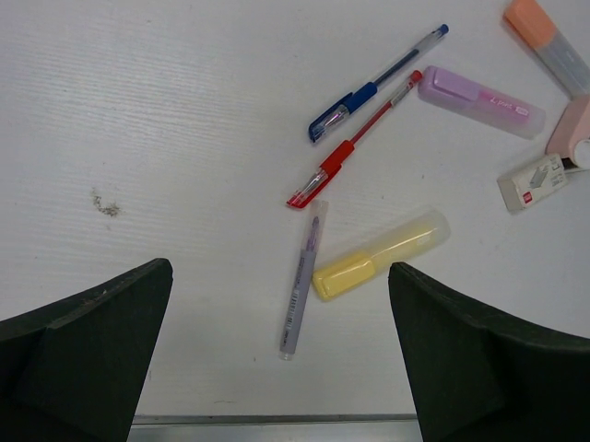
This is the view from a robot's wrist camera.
How far should I advance the hand so its fingertips are level with the red pen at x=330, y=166? Roughly is fine.
=> 12cm
camera to the purple marker at x=449, y=91 distance pls
Roughly is fine.
=> 28cm
Looking at the image, how far left or right of the fingertips is the red pen? Roughly is fine.
=> Right: 3cm
How far is the yellow marker at x=425, y=232 displaced sideways from the gripper fingers? Roughly is fine.
=> Right: 11cm
How far is the white eraser from the end effector fingertips? Roughly is fine.
=> 25cm
which way to nudge the arm for the purple marker at x=449, y=91, left or right
=> Right
